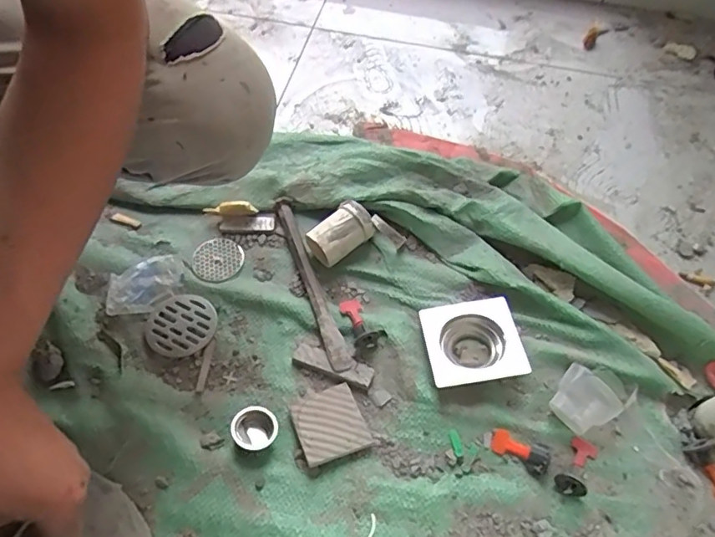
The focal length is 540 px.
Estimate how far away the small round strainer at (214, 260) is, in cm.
67.6
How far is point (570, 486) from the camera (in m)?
0.518
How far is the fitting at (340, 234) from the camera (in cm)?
66.1
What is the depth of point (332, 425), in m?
0.556
